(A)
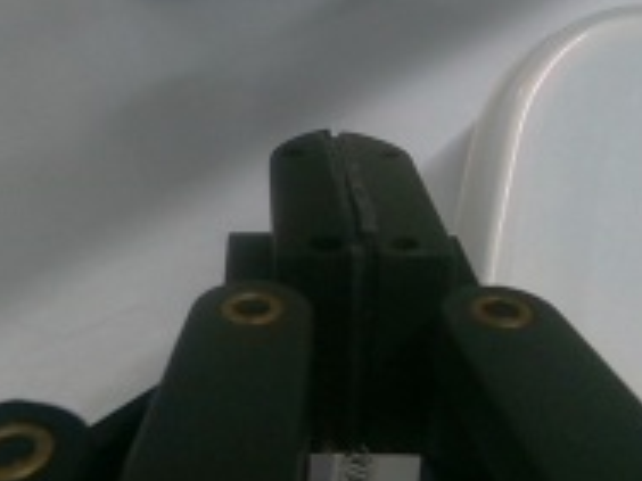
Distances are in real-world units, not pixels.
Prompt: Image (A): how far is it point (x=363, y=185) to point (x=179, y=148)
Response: 5.7 cm

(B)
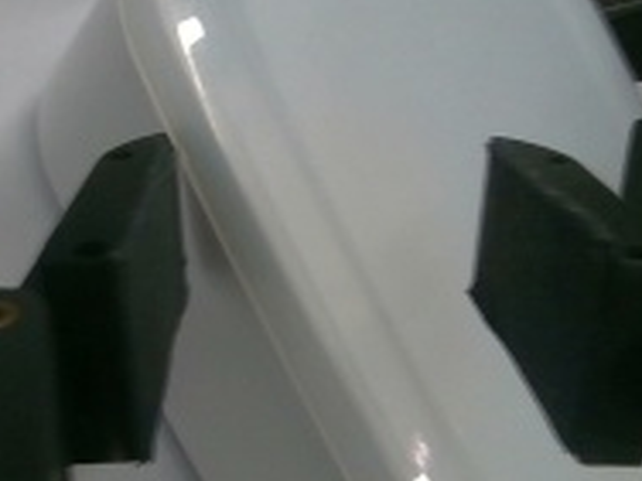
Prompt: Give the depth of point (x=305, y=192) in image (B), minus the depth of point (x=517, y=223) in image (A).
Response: -5.7 cm

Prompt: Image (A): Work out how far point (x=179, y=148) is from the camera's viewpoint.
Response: 14.6 cm

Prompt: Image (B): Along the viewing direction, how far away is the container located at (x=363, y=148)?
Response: 10.9 cm

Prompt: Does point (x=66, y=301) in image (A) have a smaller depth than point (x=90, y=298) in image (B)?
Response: No

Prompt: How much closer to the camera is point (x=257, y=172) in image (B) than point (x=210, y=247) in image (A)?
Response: 4.8 cm

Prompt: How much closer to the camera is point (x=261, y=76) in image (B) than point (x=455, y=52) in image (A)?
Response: 6.8 cm

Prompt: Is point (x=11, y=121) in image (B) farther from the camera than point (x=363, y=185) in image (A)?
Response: Yes

